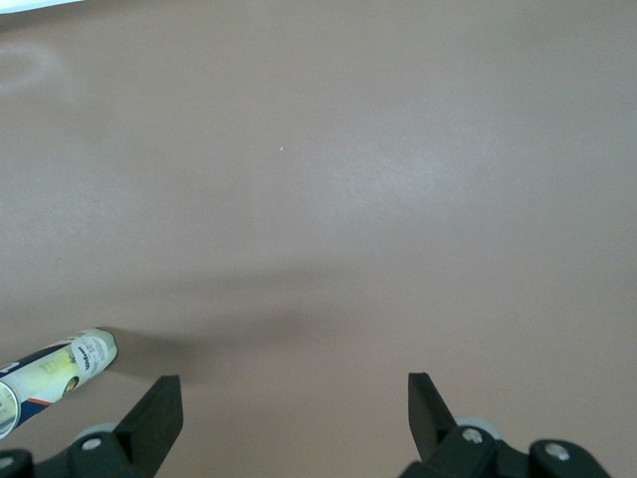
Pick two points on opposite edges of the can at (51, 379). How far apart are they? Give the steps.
True span ≈ 6.9 cm
Edge pixels: (33, 353), (62, 396)
Span in the image = √((62 - 33)² + (396 - 353)²) = 52 px
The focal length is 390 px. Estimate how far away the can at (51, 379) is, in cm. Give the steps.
Distance = focal length · true span / span in the image = 390 · 6.9 / 52 = 51.8 cm
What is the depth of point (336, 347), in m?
0.622
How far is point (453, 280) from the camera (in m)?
0.606
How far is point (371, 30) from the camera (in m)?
0.588
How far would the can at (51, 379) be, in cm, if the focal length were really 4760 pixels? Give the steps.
Distance = focal length · true span / span in the image = 4760 · 6.9 / 52 = 631.6 cm
